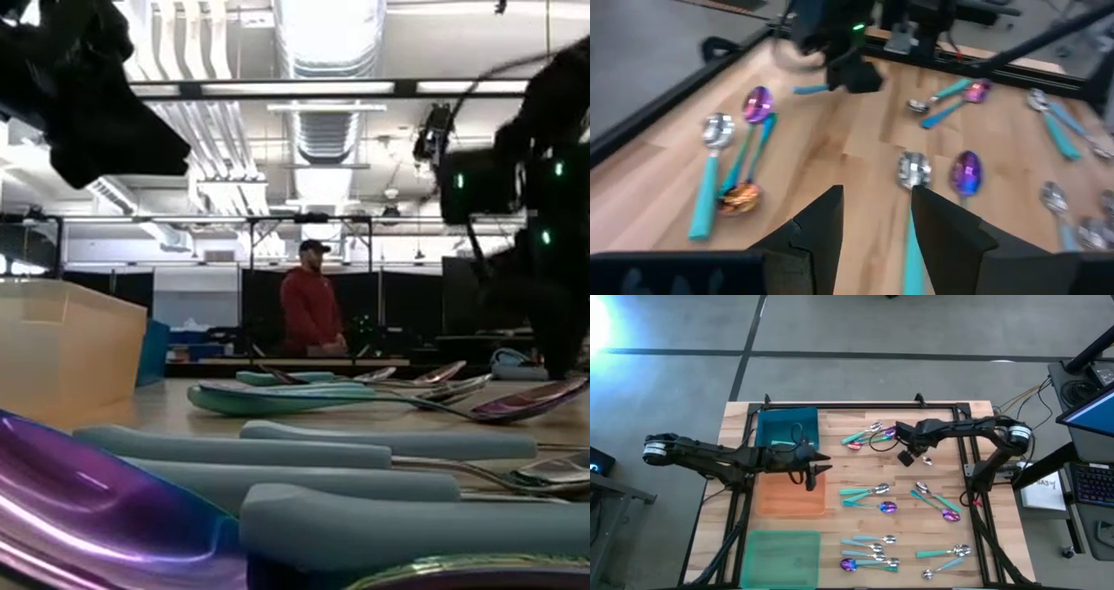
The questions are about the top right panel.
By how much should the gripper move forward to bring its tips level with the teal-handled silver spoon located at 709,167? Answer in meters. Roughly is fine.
Approx. 0.20 m

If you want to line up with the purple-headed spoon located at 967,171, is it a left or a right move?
Right

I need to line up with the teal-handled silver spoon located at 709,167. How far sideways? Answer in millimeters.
Left: 188 mm

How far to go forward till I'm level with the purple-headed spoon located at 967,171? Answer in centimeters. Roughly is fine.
Approx. 23 cm

